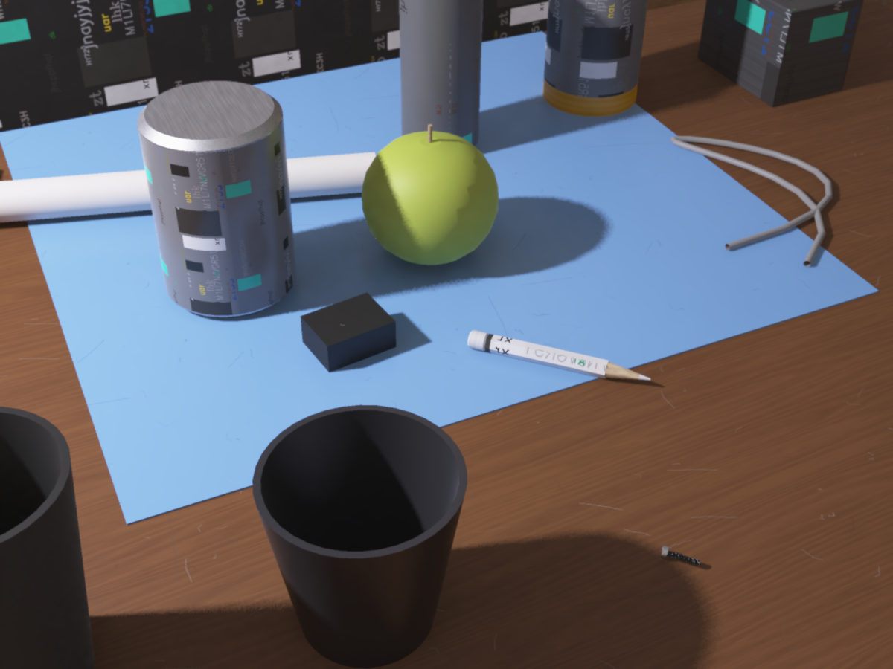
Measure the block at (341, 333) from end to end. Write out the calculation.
Actual span ≈ 4.6 cm
Edges: (307, 346), (390, 315)
Span in the image = sqrt((390 - 307)^2 + (346 - 315)^2) = 89 px
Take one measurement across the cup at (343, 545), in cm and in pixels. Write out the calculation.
Actual span ≈ 10.0 cm
Edges: (317, 652), (378, 405)
Span in the image = sqrt((378 - 317)^2 + (652 - 405)^2) = 254 px
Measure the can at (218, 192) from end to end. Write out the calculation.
Actual span ≈ 12.6 cm
Edges: (205, 82), (234, 316)
Span in the image = sqrt((234 - 205)^2 + (316 - 82)^2) = 236 px
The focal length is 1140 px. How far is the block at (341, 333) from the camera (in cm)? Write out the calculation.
Distance = focal length * actual span / span in the image = 1140 * 4.6 / 89 = 58.9 cm
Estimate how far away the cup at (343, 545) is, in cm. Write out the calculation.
Distance = focal length * actual span / span in the image = 1140 * 10.0 / 254 = 44.9 cm
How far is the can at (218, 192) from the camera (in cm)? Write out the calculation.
Distance = focal length * actual span / span in the image = 1140 * 12.6 / 236 = 60.9 cm
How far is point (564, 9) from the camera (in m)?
0.783
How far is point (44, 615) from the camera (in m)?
0.396
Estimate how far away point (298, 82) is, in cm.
86.0
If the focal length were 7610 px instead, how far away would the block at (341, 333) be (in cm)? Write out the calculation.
Distance = focal length * actual span / span in the image = 7610 * 4.6 / 89 = 393.3 cm
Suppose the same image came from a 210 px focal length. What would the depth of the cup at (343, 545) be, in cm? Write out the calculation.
Distance = focal length * actual span / span in the image = 210 * 10.0 / 254 = 8.3 cm
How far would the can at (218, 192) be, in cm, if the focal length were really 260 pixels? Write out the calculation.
Distance = focal length * actual span / span in the image = 260 * 12.6 / 236 = 13.9 cm
